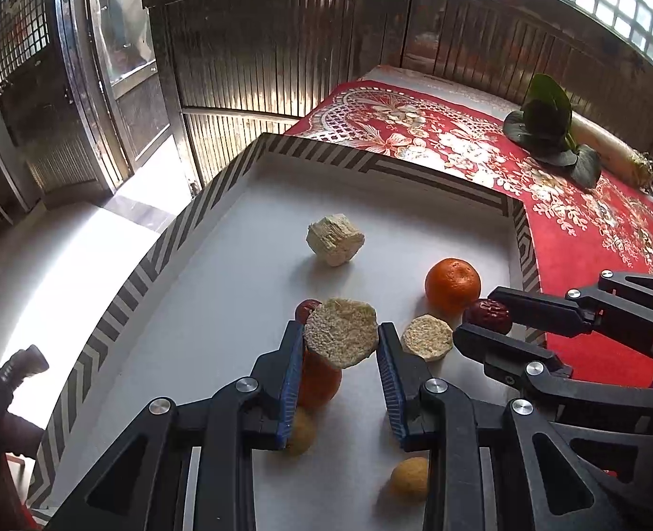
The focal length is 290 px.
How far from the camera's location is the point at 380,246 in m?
0.197

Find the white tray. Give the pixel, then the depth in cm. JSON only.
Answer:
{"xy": [153, 260], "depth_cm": 15.0}

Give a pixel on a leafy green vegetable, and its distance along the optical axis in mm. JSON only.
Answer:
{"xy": [547, 128], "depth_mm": 288}

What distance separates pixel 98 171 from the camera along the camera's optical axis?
4.220 ft

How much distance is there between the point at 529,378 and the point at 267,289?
14.6 cm

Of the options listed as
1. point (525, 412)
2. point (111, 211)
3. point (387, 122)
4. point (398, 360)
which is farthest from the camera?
point (111, 211)

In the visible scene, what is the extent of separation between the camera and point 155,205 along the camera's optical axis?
4.476 ft

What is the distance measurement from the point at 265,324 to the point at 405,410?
106 millimetres

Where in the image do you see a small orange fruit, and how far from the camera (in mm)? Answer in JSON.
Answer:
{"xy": [317, 381], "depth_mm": 121}

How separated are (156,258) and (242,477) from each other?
0.140m

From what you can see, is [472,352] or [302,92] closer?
[472,352]

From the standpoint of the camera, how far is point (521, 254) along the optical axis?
174 millimetres

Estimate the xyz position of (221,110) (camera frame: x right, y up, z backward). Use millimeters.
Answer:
(-349, 504, -819)

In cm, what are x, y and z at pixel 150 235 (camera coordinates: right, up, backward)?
(-86.0, 14.1, -123.3)

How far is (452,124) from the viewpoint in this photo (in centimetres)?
33.5

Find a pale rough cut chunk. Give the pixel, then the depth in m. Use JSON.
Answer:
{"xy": [341, 332], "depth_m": 0.113}

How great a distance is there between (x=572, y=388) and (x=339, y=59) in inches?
29.30

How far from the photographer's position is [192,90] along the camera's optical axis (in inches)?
30.78

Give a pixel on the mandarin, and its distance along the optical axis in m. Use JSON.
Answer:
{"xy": [451, 284], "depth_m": 0.149}

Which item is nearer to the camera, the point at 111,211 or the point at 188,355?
the point at 188,355

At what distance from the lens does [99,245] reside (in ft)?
3.889

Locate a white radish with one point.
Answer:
[612, 152]

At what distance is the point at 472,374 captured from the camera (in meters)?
0.143
